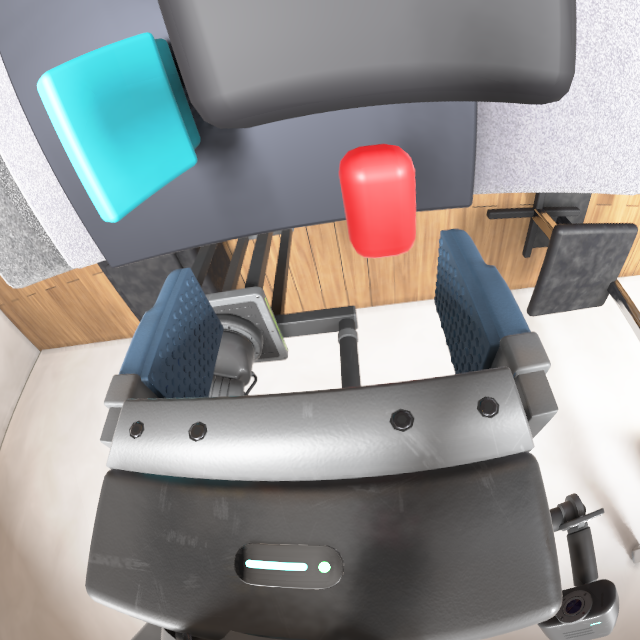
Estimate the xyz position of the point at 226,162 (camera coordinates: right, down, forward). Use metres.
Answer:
(-0.128, -0.216, 0.409)

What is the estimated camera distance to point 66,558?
3.496 feet

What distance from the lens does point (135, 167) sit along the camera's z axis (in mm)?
252

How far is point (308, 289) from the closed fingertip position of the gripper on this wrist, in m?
1.64

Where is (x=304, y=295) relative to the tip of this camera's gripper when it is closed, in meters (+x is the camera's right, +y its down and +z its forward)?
(-0.083, -0.118, 1.665)

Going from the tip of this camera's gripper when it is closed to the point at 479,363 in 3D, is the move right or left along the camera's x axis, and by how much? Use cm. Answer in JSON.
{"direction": "right", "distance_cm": 4.5}

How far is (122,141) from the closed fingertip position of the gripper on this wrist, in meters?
0.25

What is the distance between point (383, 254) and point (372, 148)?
0.297 ft

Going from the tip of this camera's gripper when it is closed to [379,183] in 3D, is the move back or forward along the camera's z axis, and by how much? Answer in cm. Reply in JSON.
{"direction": "forward", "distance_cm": 9.5}

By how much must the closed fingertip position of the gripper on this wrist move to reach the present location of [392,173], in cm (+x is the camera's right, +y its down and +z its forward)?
(5.3, -9.1, 9.0)

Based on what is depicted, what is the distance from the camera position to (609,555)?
0.73 meters

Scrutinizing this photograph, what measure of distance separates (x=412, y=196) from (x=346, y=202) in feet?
0.17

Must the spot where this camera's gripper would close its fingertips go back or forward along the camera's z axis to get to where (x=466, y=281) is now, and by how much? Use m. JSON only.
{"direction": "back", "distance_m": 0.039}

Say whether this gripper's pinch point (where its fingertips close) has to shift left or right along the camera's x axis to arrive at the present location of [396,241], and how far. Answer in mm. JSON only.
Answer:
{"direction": "right", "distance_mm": 64}

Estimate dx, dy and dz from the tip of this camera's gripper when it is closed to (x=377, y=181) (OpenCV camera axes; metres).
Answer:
(0.043, -0.086, 0.094)

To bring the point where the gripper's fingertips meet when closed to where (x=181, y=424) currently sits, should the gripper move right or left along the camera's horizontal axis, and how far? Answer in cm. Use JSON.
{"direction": "left", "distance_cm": 3.0}

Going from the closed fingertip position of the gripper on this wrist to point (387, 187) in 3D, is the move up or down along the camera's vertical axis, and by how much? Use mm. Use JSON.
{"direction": "up", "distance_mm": 83}

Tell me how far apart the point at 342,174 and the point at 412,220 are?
0.225 ft

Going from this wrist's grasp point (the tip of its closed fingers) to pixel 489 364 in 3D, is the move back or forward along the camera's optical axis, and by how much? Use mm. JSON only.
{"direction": "back", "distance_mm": 48}

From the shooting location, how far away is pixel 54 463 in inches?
57.84
